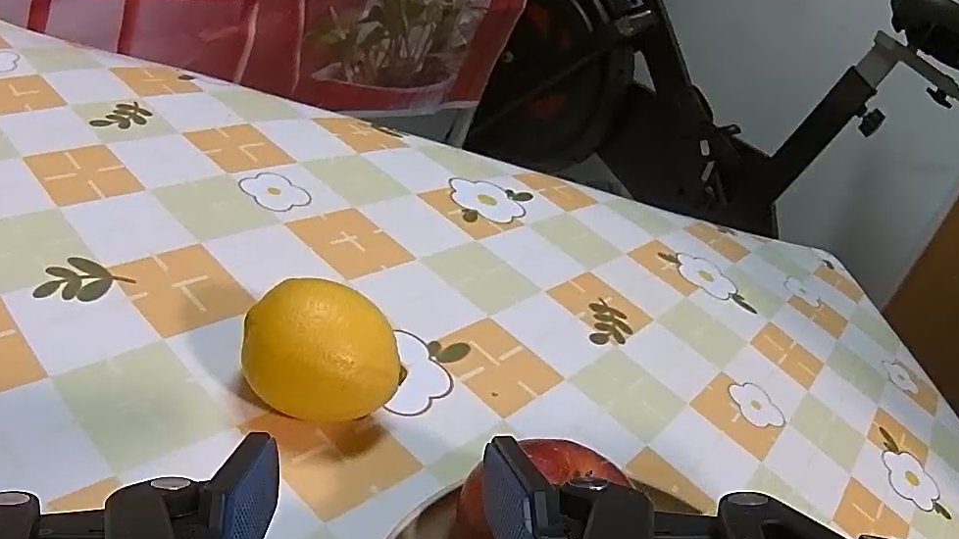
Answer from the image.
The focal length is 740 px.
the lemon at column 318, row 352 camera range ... 27.7 centimeters
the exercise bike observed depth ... 145.4 centimeters
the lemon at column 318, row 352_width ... 6.1 centimeters
